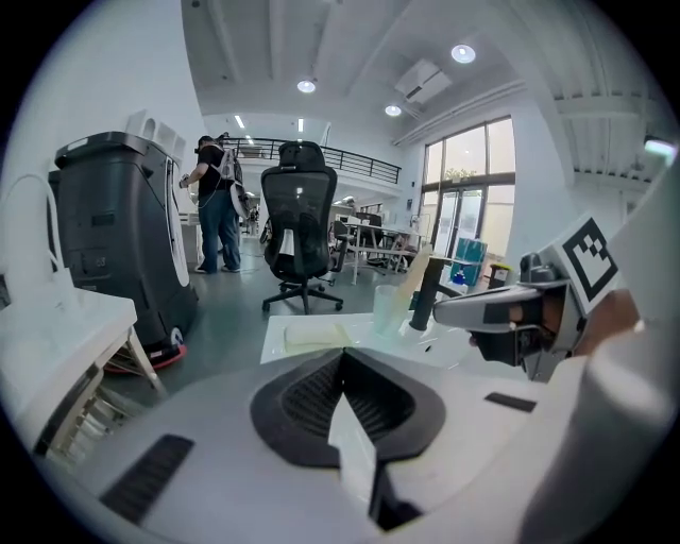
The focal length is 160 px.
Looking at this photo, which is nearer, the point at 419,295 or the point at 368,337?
the point at 368,337

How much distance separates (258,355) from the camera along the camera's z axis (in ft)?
2.361

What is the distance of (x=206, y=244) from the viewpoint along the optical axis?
4.799 feet

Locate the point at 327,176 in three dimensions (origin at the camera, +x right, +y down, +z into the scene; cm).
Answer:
(-7.2, -49.0, 76.4)

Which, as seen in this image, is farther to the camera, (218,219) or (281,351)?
(218,219)

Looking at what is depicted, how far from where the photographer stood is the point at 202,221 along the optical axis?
4.439 ft

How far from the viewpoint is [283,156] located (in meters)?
0.744

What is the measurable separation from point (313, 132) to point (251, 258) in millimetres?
5268

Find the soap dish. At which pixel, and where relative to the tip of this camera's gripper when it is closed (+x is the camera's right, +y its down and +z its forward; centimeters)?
[310,337], offset (-6.5, 7.2, 17.2)

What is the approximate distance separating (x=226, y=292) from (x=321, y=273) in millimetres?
955

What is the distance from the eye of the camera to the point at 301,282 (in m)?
1.008

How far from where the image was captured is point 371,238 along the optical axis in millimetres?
2143

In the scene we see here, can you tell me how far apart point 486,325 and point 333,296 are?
124.1 centimetres

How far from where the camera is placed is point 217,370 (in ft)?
1.832

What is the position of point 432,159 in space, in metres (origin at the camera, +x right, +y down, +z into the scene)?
(3.235, -3.923, 4.542)

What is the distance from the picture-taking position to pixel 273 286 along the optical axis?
5.111 feet

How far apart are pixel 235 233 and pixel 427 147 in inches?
265.63

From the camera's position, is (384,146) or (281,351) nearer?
(281,351)
